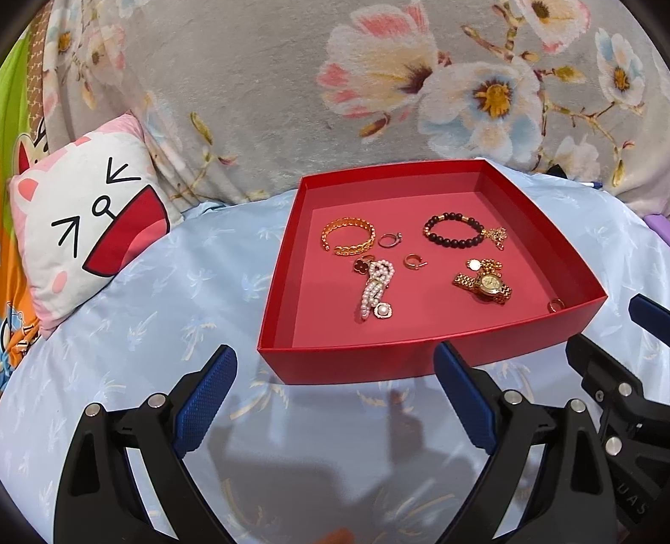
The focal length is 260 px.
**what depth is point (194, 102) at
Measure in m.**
It's 0.327 meters away.

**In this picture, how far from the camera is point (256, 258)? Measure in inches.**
Its depth is about 11.6 inches.

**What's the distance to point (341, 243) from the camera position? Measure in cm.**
Somewhere near 27.5 centimeters.

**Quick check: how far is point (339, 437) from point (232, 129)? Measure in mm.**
Approximately 445 millimeters.

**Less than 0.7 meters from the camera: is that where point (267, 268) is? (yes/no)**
yes

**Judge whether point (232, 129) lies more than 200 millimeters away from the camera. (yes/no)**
yes

